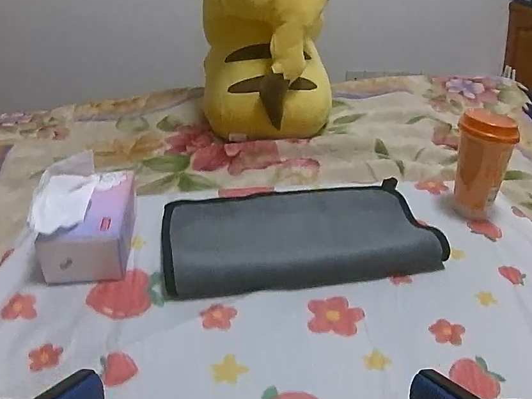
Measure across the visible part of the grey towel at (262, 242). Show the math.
Real size ≈ 31.7 cm
Edge pixels: (160, 253), (429, 225)
Size in pixels = √((429 - 160)² + (253 - 225)²) = 270 px
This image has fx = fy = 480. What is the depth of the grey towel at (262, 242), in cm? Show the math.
Depth = focal length × real size / size in pixels = 480 × 31.7 / 270 = 56.4 cm
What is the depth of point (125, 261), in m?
0.496
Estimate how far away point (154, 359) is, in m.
0.399
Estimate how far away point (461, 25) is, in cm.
174.4
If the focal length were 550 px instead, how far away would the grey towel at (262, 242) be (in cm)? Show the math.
Depth = focal length × real size / size in pixels = 550 × 31.7 / 270 = 64.6 cm
